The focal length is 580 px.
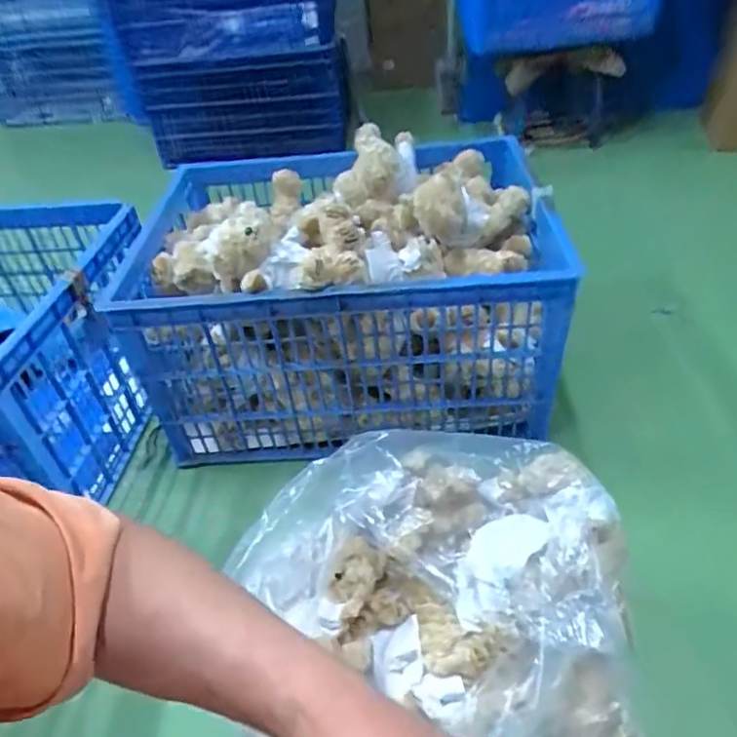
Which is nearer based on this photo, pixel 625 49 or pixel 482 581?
pixel 482 581

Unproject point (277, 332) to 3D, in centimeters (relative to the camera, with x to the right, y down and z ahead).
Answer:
(-16.7, -6.5, 107.4)

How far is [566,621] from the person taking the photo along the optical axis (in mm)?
647

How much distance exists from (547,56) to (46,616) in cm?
255.6

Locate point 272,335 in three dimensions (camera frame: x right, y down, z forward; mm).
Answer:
(-177, -60, 1077)

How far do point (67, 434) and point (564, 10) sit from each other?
2174 mm

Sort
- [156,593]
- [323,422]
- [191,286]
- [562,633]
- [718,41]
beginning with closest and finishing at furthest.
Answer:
[156,593], [562,633], [191,286], [323,422], [718,41]

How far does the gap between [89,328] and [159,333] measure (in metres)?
0.178

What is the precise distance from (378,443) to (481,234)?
55.6cm

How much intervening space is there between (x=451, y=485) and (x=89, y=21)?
1.947 metres

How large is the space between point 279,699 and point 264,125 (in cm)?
259.1

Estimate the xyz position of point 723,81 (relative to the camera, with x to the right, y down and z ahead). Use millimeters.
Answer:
(1361, -1099, 2239)

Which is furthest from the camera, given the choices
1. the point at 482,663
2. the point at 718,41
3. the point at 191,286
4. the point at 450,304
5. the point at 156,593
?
the point at 718,41

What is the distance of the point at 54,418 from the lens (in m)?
1.067

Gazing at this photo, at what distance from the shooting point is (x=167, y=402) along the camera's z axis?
3.980 ft

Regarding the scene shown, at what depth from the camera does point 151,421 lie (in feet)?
4.456

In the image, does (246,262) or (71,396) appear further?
(71,396)

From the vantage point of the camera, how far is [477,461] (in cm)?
88.1

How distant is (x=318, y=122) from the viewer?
2.507m

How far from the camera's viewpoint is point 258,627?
12.83 inches

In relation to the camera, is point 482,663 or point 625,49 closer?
point 482,663

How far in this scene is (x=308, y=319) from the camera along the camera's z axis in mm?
1035

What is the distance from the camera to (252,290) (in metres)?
0.981
